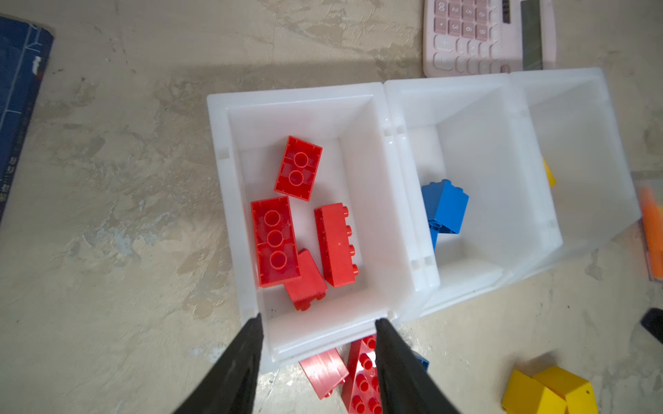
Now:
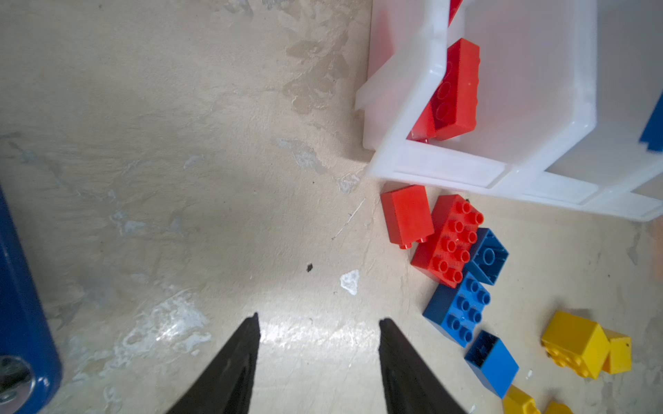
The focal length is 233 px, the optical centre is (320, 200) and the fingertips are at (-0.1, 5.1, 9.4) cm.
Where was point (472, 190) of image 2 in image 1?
[370, 332]
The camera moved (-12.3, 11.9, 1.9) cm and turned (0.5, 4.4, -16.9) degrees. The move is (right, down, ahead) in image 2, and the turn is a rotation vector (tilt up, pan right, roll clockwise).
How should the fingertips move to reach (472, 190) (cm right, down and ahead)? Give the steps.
Match in image 1: (370, 332)
Lens distortion: small
Corrected for the turn = (370, 332) rotated by (-0.5, -4.4, 16.9) degrees = (312, 340)
Shift in x = 312 - 472 = -160 px
Pixels from centre = 312 - 320 = -8 px
Depth = (focal length * move right - pixels from centre * move ahead) / shift = (233 * (-12.3) - (-8) * 1.9) / (-160) = (-2865.9 - (-15.2)) / (-160) = -2850.7 / (-160) = 17.8 cm
Right of the camera = (x - centre x) * depth / focal length = (472 - 320) * 17.8 / 233 = 11.6 cm
Down from the camera = (y - centre y) * depth / focal length = (190 - 200) * 17.8 / 233 = -0.8 cm
From the fingertips = (right, down, depth) - fingertips = (11.6, -0.8, 17.8) - (-0.1, 5.1, 9.4) = (11.7, -5.9, 8.4) cm
Between the fingers? no
